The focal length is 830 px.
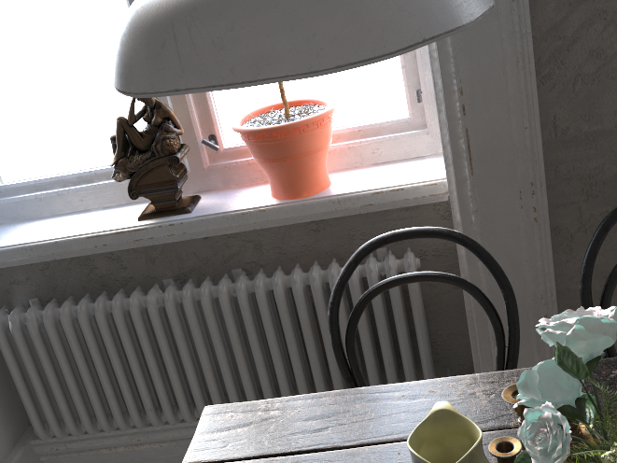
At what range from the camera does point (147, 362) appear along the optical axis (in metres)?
2.25

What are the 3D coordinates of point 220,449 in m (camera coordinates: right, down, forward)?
(-0.16, 0.39, 1.47)

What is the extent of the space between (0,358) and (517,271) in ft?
4.93

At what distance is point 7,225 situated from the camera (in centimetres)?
239

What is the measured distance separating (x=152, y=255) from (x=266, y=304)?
1.14 feet

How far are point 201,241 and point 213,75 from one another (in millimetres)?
1558

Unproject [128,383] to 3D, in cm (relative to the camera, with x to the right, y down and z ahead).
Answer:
(-50, 42, 229)

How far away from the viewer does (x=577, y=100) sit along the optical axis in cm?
174

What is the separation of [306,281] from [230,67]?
4.91ft

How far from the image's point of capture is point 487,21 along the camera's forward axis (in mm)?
1674

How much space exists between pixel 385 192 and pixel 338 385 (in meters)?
0.55

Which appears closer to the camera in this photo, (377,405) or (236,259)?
(377,405)

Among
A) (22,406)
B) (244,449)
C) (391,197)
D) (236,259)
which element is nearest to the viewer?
(244,449)

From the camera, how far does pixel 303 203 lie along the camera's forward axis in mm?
2077

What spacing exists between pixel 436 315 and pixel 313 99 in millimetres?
662

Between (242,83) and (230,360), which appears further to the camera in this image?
(230,360)

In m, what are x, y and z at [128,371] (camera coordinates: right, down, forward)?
(-0.50, 0.39, 2.32)

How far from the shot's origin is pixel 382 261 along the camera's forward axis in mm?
2109

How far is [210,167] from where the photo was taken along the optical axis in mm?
2290

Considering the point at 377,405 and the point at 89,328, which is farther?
the point at 89,328

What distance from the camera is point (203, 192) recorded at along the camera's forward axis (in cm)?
230

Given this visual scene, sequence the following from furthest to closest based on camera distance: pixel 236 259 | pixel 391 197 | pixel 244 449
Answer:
1. pixel 236 259
2. pixel 391 197
3. pixel 244 449

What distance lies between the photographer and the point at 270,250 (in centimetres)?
220
